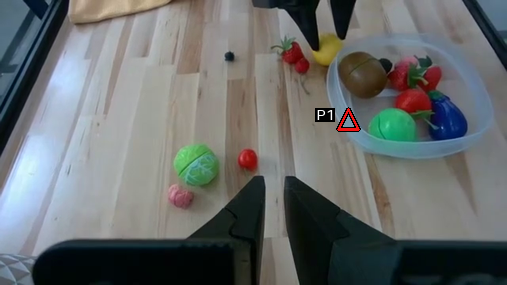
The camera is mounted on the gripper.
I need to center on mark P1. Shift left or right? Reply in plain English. Right, judging by the image.
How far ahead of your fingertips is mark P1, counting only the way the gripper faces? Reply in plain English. 20.7 cm more.
